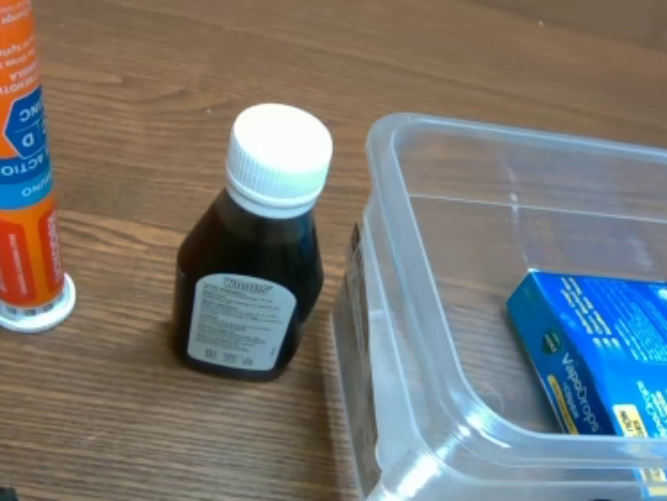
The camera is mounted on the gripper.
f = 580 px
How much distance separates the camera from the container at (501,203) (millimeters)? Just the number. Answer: 259
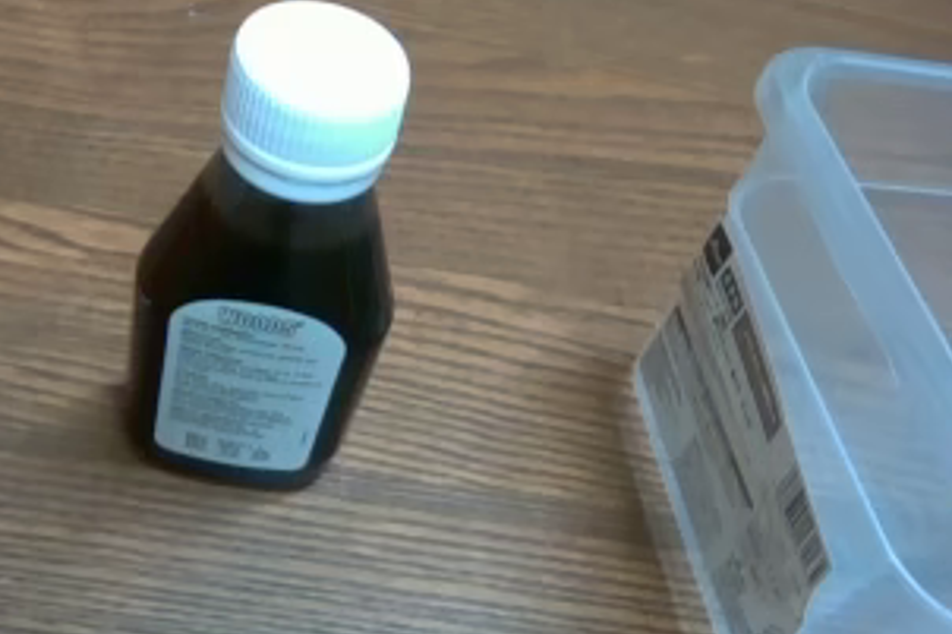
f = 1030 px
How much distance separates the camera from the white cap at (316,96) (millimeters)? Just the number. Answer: 159
